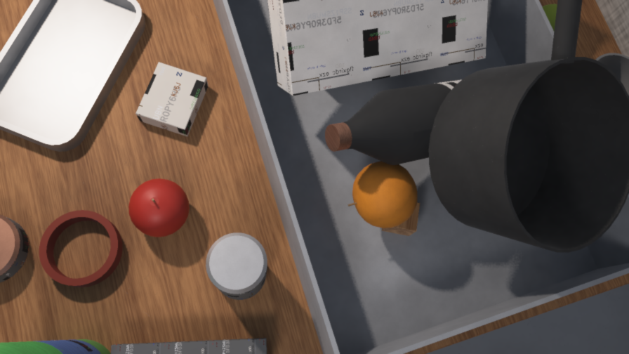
camera distance difference point (331, 273) vs the can near (237, 265) ... 12.6 cm
depth to the pot near (545, 147) ... 69.1 cm
point (470, 312) distance from viewpoint ... 71.2 cm
the box near (172, 99) ↔ the can near (237, 265) distance ... 26.9 cm
